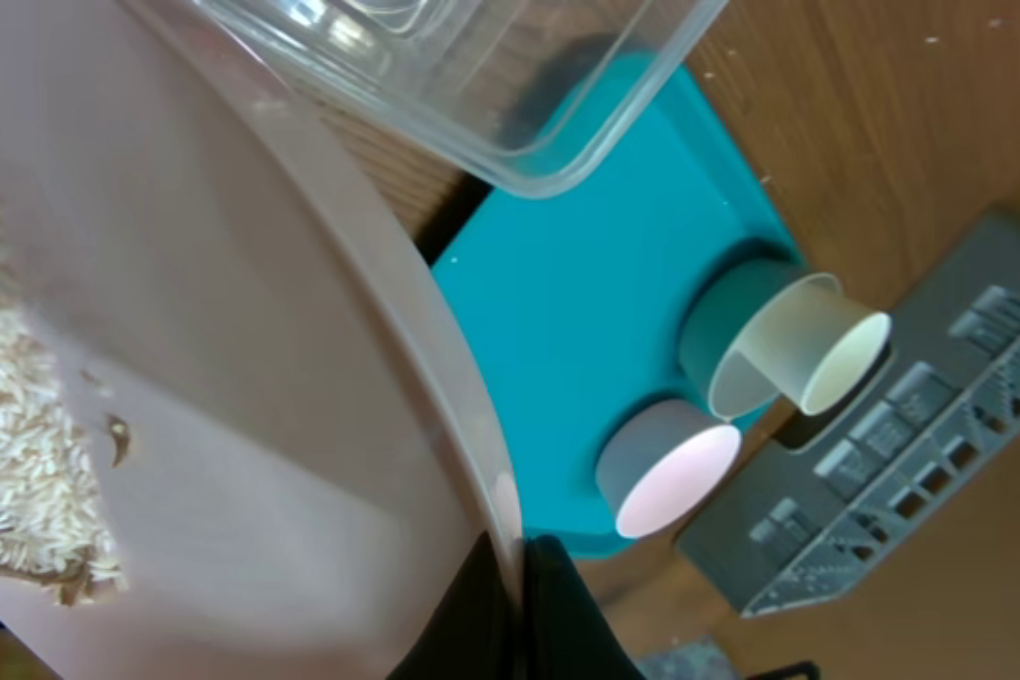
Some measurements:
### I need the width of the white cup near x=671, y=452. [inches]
Somewhere near 4 in.

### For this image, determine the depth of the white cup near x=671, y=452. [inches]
17 in, roughly.

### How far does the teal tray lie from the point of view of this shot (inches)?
Roughly 13 in.

